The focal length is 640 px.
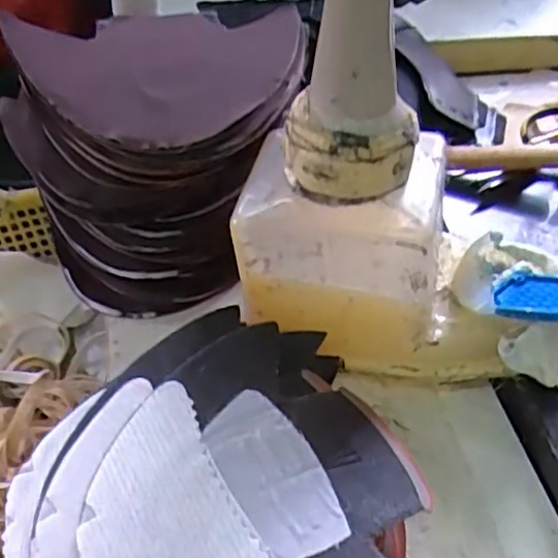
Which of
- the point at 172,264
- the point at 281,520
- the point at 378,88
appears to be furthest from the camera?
the point at 172,264

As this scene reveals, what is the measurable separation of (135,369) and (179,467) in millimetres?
67

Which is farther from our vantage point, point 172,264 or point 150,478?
point 172,264

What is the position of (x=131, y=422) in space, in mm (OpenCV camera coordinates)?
(-77, 75, 333)

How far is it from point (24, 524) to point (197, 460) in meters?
0.089

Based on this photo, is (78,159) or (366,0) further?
(78,159)

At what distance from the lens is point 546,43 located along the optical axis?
0.797m

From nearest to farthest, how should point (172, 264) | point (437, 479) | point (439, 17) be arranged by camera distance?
point (437, 479)
point (172, 264)
point (439, 17)

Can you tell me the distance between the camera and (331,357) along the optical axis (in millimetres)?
421

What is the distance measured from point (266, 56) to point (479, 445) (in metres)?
0.294

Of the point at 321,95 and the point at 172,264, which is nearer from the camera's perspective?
the point at 321,95

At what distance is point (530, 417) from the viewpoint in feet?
1.312

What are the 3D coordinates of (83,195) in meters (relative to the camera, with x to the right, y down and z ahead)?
(-0.129, -0.054, 0.430)

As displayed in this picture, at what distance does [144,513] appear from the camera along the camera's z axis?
0.299 meters

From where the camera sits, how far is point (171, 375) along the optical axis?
0.353m

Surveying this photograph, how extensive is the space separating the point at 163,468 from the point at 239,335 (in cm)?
9.9

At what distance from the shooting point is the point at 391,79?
13.69 inches

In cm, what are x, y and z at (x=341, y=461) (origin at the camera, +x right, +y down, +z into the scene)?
(3.3, 9.8, 33.8)

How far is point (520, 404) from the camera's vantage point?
1.346 ft

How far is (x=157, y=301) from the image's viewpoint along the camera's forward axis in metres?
0.468

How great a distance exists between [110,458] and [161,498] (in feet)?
0.115

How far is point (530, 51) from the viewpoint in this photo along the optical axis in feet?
2.606

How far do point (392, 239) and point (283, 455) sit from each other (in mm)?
130
